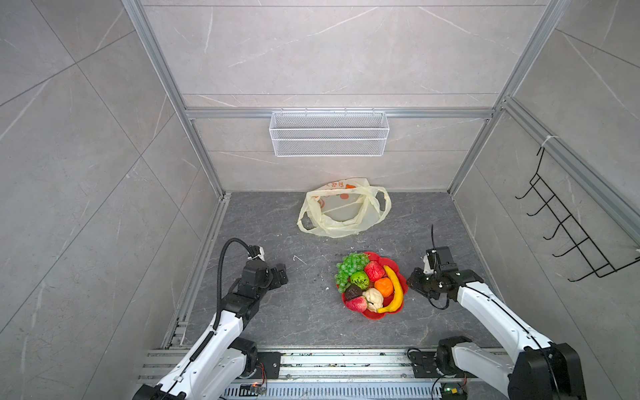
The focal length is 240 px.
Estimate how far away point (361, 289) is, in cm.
86.5
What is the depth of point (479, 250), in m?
1.078
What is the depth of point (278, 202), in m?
1.183
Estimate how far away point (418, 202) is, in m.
1.194
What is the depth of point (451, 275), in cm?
60.7
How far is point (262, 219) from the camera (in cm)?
112.5
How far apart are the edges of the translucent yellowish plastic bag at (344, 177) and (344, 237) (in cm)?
30.1
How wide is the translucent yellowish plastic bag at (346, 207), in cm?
37.7
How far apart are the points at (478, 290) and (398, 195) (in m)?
0.717
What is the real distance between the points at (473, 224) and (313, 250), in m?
0.738
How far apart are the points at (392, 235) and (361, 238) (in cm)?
13.8
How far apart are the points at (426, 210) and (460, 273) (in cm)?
58.5
